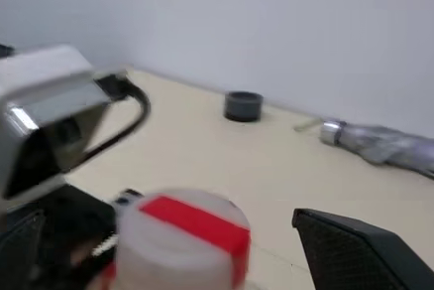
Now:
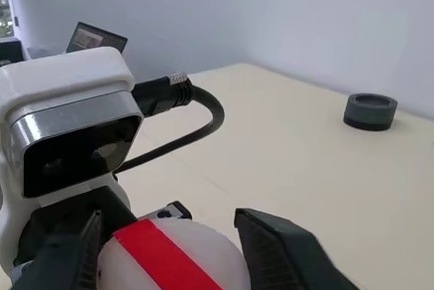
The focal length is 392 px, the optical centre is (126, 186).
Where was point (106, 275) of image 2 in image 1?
moved
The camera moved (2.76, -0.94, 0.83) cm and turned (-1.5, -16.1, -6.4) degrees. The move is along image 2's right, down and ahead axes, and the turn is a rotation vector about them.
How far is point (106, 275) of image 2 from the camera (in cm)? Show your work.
Match in image 1: it moved, so can't triangulate
Depth ≈ 9.7 cm
